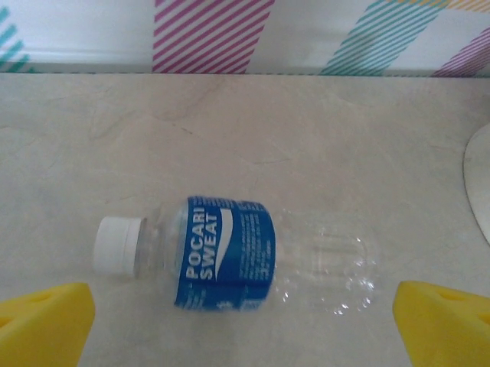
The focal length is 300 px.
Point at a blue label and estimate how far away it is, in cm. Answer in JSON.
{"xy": [228, 254], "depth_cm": 14.5}
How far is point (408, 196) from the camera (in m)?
0.28
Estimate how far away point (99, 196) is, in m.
0.20
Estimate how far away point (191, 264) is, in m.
0.14
